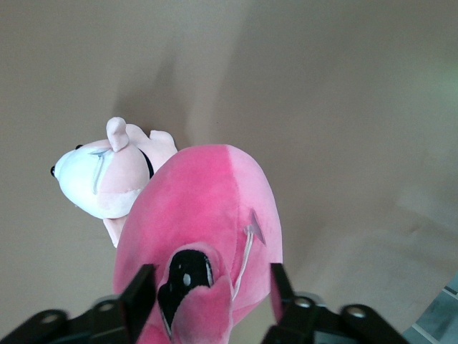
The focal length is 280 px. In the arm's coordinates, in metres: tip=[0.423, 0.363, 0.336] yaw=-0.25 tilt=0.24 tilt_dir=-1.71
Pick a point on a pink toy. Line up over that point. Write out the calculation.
Pink toy: pixel (202, 222)
Spot straight below the gripper: (212, 274)
Error right in the image ≈ -0.005 m
Error up in the image ≈ 0.030 m
Image right, in the arm's axes = (cos(yaw), sin(yaw)) = (cos(-0.25), sin(-0.25)) = (0.969, -0.247)
Image up, in the arm's axes = (-sin(yaw), cos(yaw)) = (0.247, 0.969)
Move = error right × image right + error up × image up = -0.005 × (0.969, -0.247) + 0.030 × (0.247, 0.969) = (0.003, 0.030) m
Target = tip + move = (0.423, 0.363) + (0.003, 0.030) = (0.426, 0.393) m
Distance to move = √(0.003² + 0.030²) = 0.030 m
Lined up to begin with (within 0.02 m)? 0.030 ≥ 0.02, so no
